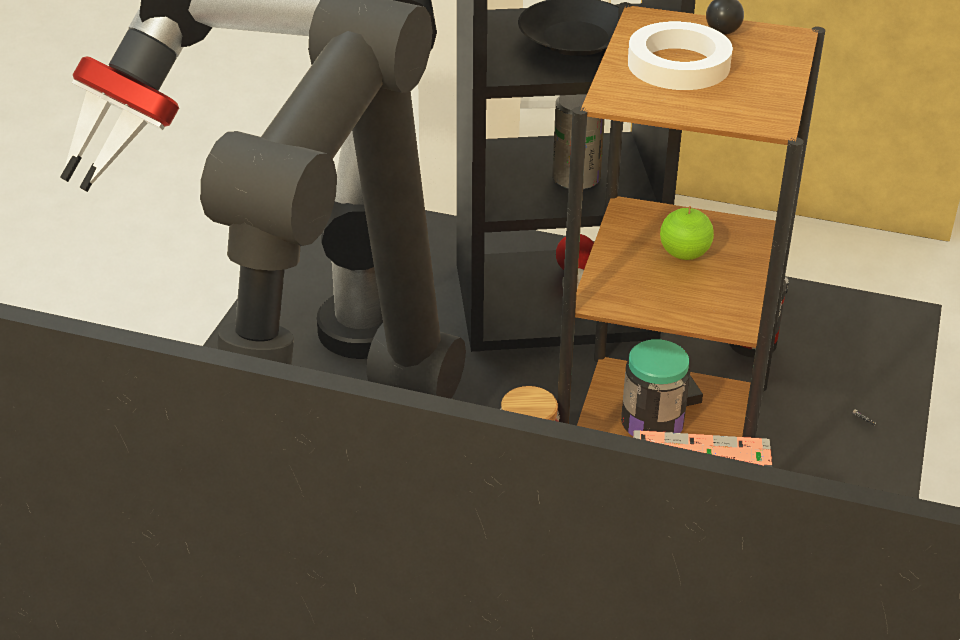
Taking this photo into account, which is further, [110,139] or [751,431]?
[110,139]

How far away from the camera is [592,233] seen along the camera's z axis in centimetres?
385.3

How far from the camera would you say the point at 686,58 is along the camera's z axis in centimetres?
168.1

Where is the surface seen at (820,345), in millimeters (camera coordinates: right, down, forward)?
(480, 36, 2143)

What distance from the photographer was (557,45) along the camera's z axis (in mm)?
1947

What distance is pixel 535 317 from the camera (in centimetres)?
216.0

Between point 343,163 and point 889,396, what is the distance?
797 millimetres

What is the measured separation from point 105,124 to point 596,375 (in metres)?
2.57

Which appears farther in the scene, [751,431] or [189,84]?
[189,84]

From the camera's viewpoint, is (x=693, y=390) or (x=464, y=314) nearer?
(x=693, y=390)

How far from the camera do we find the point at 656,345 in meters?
1.95

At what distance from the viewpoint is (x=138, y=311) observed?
358.2 centimetres

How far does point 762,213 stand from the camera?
3932mm

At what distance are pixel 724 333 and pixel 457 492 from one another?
0.51 meters

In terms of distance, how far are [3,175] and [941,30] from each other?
2409 mm

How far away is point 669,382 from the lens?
1.91m

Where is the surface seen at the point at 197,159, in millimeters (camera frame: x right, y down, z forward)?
(-764, -434, 4114)
